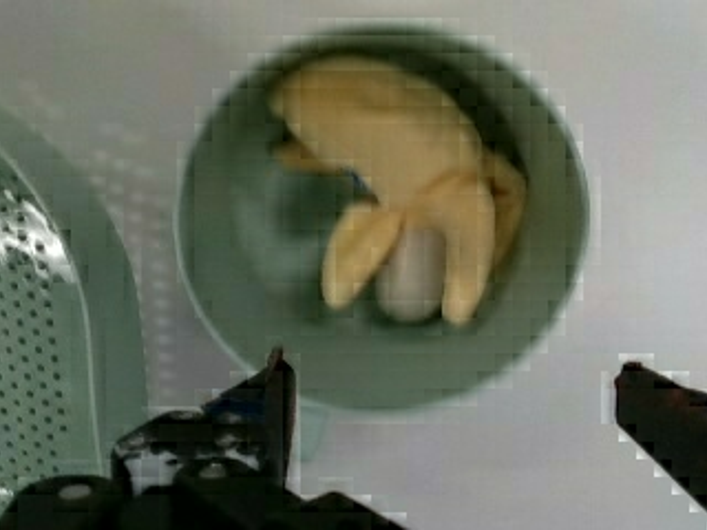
point 701,444 depth value: 5.6 in
depth of point 604,210: 11.6 in
point 582,76 to point 604,210 straight line: 2.3 in
point 155,191 distance to camera: 11.6 in
point 425,155 z-depth: 10.4 in
depth to point 582,76: 11.5 in
depth to point 652,338: 11.6 in
